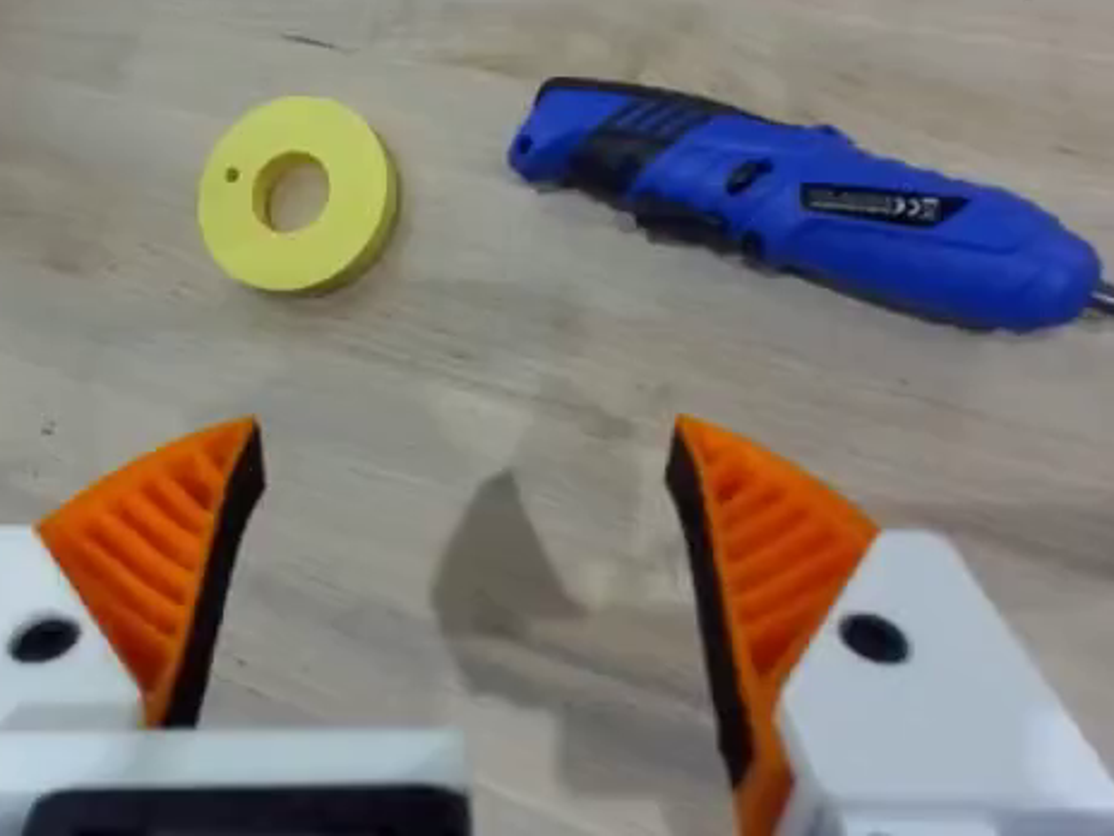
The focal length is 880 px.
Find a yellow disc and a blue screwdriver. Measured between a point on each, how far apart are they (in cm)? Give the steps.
Yellow disc: pixel (294, 130), depth ≈ 38.8 cm
Blue screwdriver: pixel (930, 243), depth ≈ 29.6 cm
Difference across the image ≈ 23.9 cm
Depth difference = 38.8 − 29.6 = 9.2 cm
Distance = √(difference across the image² + depth difference²) = √(23.9² + 9.2²) = 25.6 cm
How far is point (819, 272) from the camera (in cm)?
31.8
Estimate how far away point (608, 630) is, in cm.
34.1
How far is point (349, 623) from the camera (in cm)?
36.6
